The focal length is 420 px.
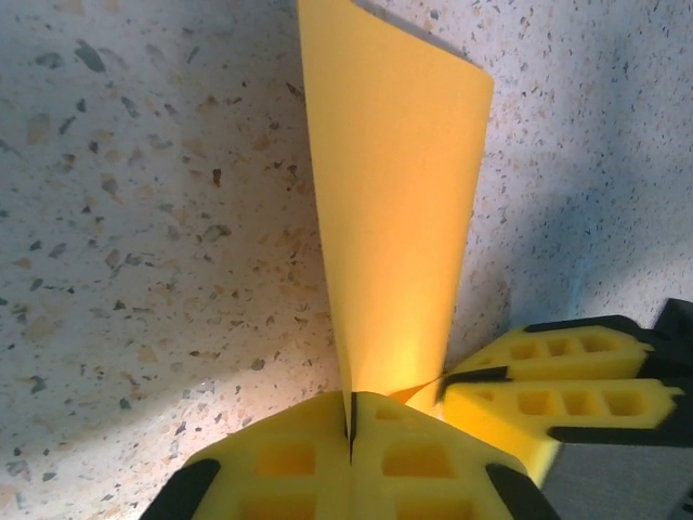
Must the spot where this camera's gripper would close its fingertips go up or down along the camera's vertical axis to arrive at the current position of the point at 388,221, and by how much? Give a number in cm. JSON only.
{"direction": "up", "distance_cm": 4.4}

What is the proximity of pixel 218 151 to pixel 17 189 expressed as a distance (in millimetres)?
35

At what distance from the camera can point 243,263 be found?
98 millimetres

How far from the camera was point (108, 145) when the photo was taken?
76 millimetres

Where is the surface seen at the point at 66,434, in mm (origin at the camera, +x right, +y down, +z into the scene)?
(-57, 36, 86)

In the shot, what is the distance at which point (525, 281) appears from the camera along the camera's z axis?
0.17 meters

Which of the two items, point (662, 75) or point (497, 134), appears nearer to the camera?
point (497, 134)

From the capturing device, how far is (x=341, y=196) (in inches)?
4.07

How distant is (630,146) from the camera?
0.623 ft

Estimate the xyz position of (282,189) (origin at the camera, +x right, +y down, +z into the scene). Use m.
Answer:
(-0.015, -0.016, 0.098)

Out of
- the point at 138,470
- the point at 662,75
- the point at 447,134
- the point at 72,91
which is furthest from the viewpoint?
the point at 662,75

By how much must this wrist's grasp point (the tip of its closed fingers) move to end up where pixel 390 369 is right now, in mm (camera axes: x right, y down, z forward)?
(12, -1, 33)

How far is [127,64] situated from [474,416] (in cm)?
13.0

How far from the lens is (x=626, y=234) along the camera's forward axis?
0.21m

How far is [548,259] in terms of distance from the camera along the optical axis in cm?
17.6

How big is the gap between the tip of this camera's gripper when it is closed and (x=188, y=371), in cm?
3.9

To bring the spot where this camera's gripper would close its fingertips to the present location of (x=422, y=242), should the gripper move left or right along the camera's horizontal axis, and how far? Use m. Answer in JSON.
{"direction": "right", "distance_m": 0.021}

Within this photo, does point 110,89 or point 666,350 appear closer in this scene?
point 110,89

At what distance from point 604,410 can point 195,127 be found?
0.421ft

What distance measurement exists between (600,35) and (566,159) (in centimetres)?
4.5

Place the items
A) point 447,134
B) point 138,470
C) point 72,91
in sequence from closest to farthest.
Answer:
point 72,91
point 138,470
point 447,134

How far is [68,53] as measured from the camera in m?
0.07

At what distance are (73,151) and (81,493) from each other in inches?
2.86

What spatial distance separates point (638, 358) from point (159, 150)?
0.15 m

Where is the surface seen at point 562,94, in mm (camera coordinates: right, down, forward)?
(78, -59, 150)

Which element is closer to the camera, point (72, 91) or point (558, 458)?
point (72, 91)

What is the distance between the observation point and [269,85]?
0.294ft
